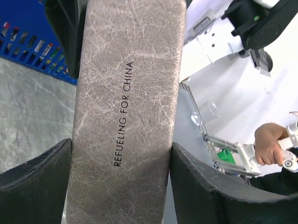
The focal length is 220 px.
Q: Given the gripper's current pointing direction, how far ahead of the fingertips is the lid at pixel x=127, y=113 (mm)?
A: 7 millimeters
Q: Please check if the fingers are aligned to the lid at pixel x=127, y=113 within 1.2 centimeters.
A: no
